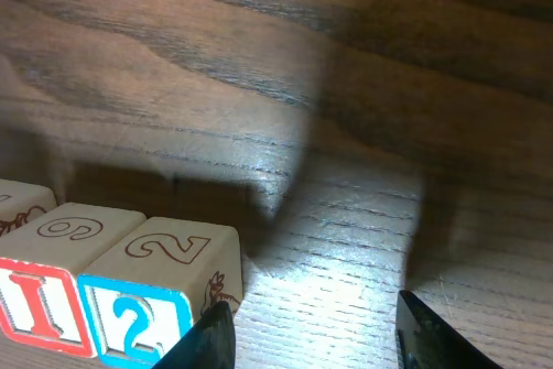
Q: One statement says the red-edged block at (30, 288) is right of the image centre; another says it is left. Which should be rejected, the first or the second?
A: the first
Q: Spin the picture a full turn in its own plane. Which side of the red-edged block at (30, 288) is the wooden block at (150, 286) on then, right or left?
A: right
